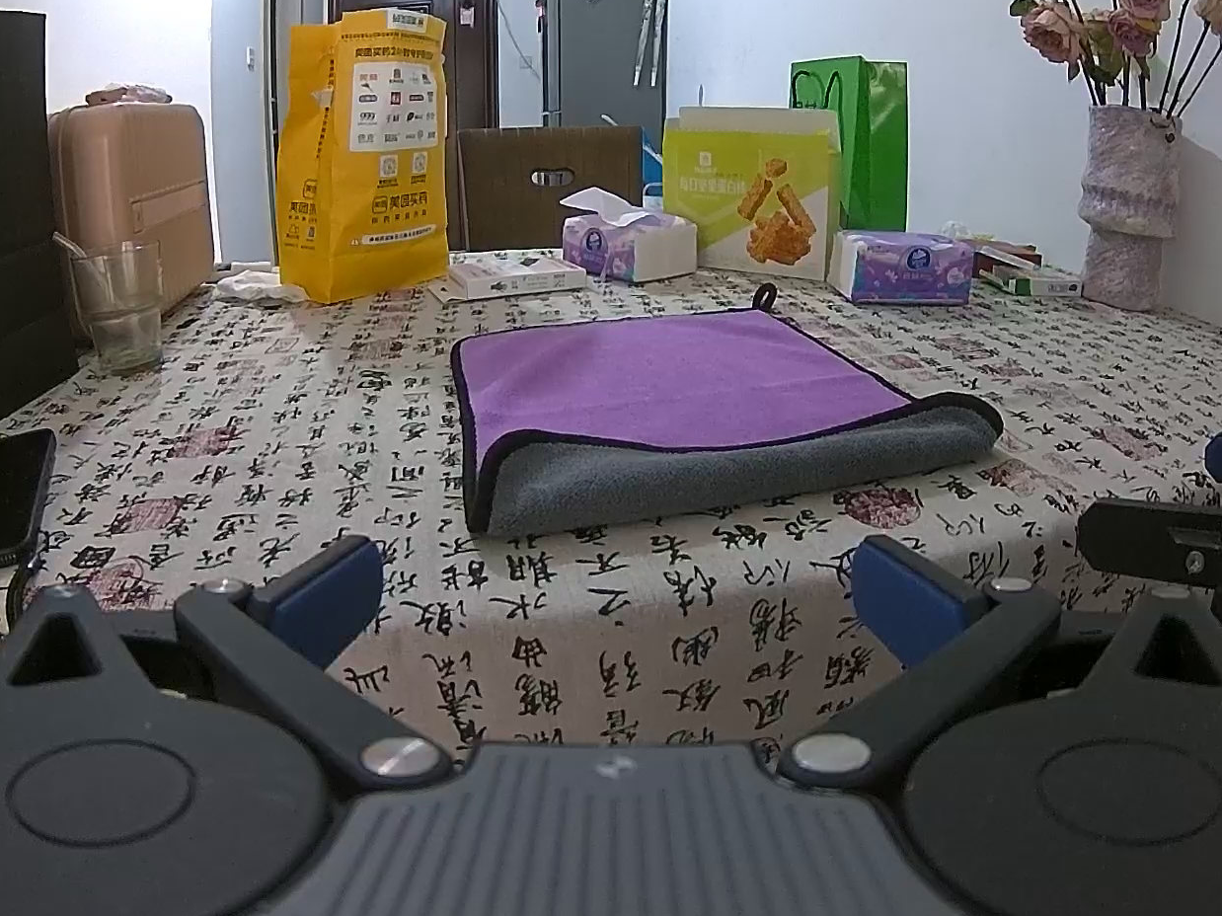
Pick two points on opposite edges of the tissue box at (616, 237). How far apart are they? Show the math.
Actual size ≈ 16.1 cm
Endpoints: (566, 220), (695, 266)
Apparent size = √((695 - 566)² + (266 - 220)²) = 137 px
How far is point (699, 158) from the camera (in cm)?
85.3
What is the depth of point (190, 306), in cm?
73.9
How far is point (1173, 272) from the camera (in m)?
0.72
